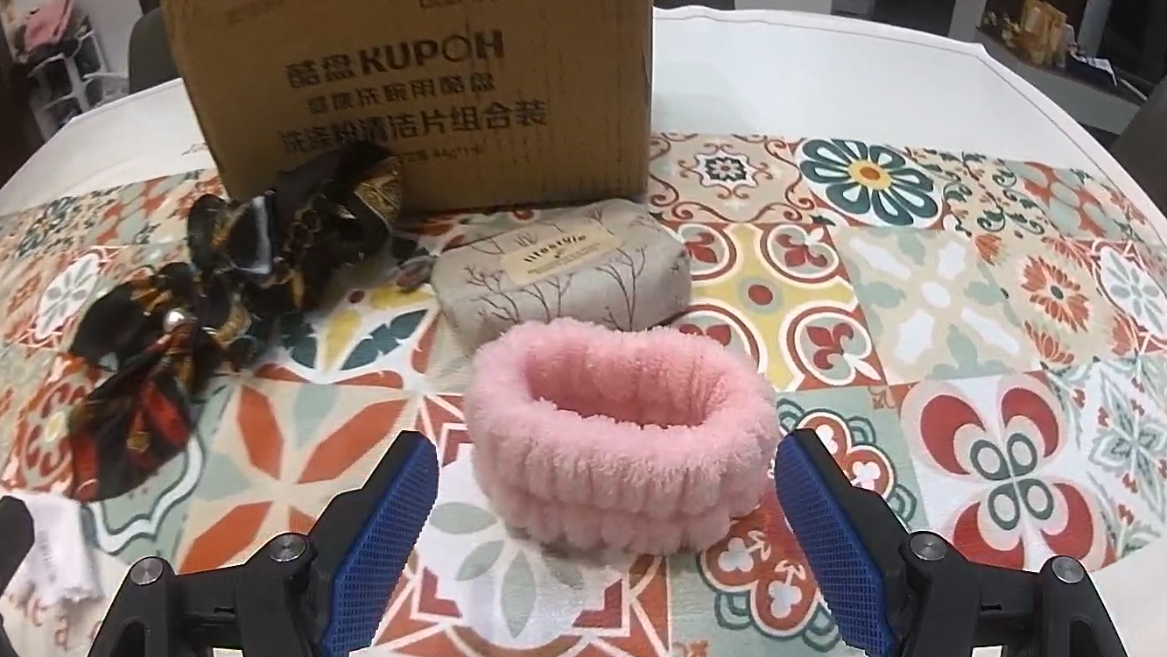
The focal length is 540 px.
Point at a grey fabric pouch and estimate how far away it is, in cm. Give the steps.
Location: (604, 262)
Edges: (443, 311), (685, 249)
Size in the image = √((685 - 443)² + (311 - 249)²) = 250 px
Real size ≈ 9.7 cm
Distance = focal length · real size / size in the image = 540 · 9.7 / 250 = 21.0 cm
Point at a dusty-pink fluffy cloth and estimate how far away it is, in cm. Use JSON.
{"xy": [623, 440], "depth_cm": 12.4}
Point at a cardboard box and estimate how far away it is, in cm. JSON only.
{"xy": [477, 37], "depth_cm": 20.1}
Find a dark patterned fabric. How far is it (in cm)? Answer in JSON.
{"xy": [263, 258], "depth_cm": 19.5}
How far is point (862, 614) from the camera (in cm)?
6.7
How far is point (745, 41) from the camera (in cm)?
45.8
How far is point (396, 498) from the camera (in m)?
0.089
